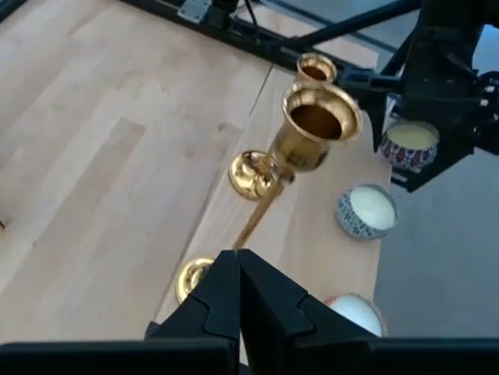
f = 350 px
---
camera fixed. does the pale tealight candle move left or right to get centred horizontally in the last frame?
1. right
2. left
2
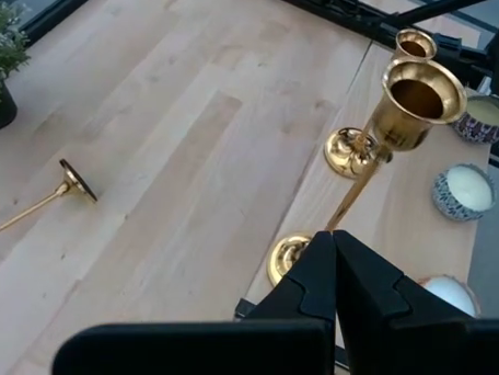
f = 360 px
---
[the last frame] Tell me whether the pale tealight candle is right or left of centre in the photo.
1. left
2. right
2
